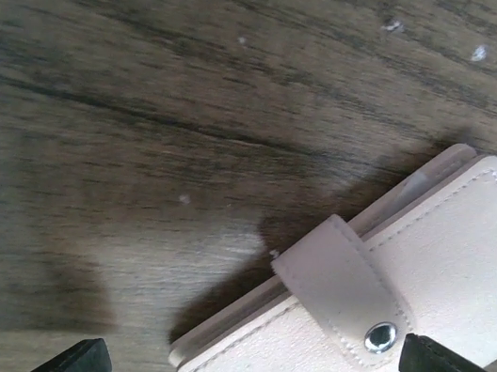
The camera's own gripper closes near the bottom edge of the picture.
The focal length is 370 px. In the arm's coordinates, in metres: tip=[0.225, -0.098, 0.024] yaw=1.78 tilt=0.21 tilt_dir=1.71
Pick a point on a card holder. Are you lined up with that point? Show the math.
Card holder: pixel (266, 366)
Going straight down, the gripper lands at: (250, 341)
Gap right in the image ≈ 0.005 m
Gap up in the image ≈ -0.011 m
Image right, in the arm's axes = (cos(yaw), sin(yaw)) = (cos(1.78), sin(1.78)) = (-0.208, 0.978)
Image up, in the arm's axes = (-sin(yaw), cos(yaw)) = (-0.978, -0.208)
Move = gap right × image right + gap up × image up = 0.005 × (-0.208, 0.978) + (-0.011) × (-0.978, -0.208) = (0.010, 0.007) m
Target = tip + move = (0.225, -0.098) + (0.010, 0.007) = (0.235, -0.091) m
Length of the move = √(0.010² + 0.007²) = 0.012 m
Lined up (within 0.02 m)? 0.012 < 0.02, so yes
